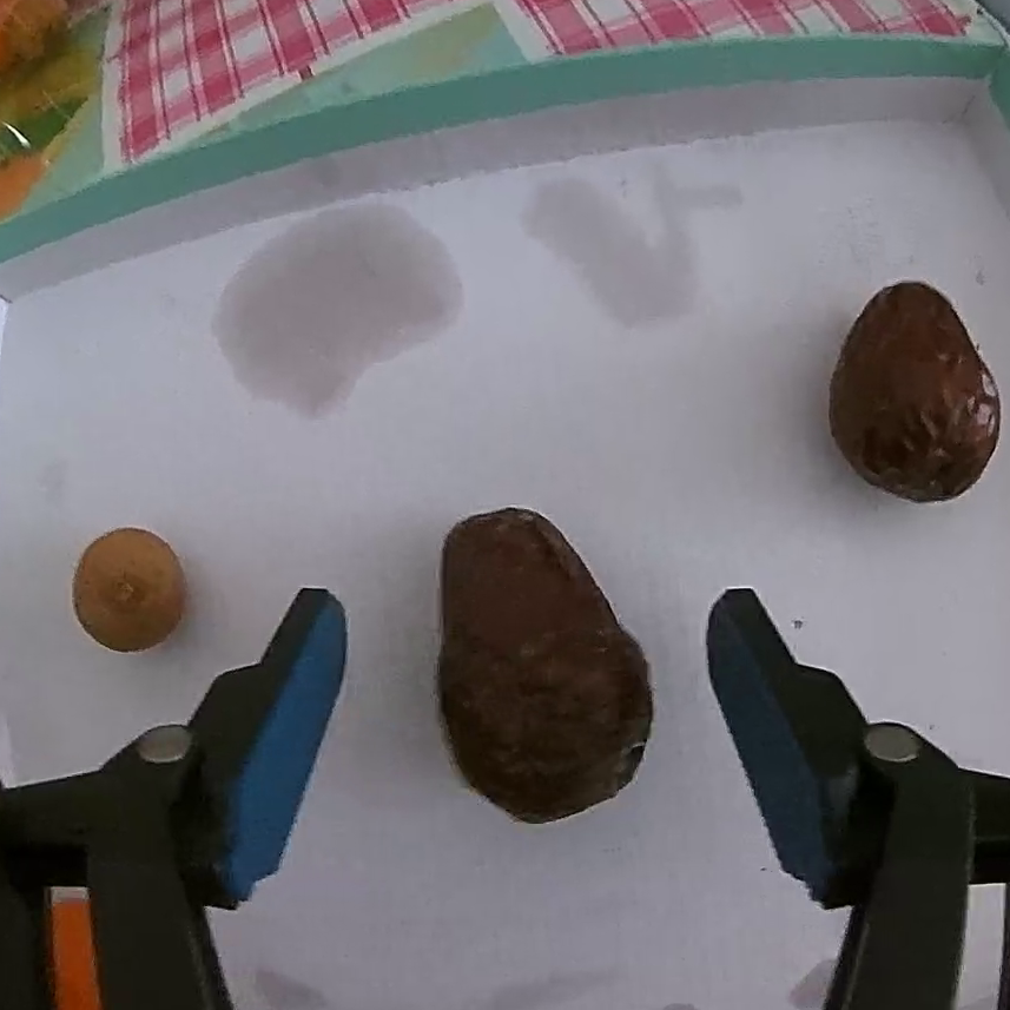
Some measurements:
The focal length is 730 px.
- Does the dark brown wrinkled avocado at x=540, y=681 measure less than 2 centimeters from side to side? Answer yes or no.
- no
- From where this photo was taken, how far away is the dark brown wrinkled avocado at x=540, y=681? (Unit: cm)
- 11 centimeters
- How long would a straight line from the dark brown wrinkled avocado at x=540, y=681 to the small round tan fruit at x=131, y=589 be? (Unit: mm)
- 83 millimeters
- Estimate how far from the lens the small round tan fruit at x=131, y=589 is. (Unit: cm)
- 13 centimeters
